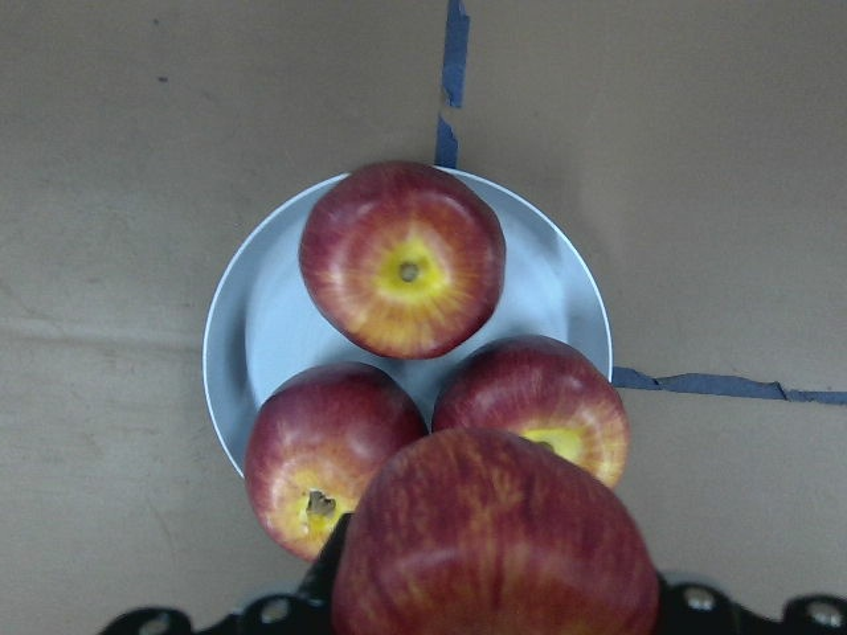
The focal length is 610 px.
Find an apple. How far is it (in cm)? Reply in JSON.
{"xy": [404, 248], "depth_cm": 21.7}
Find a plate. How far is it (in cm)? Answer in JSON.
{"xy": [269, 334], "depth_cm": 28.4}
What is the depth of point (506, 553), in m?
0.11
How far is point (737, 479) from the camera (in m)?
0.31
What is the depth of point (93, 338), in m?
0.29
